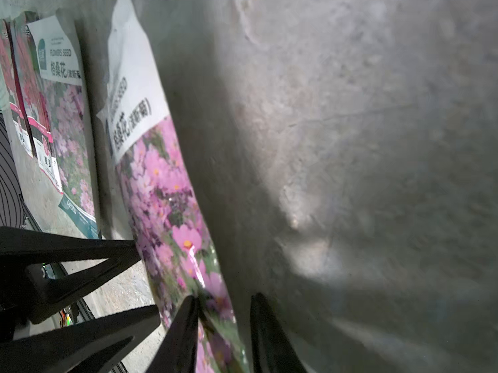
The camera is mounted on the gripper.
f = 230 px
### Q: fingertip offset to the seed packet near (x=0, y=25) in gripper frame (cm)?
left: 29.1cm, up: 12.2cm, forward: 28.3cm

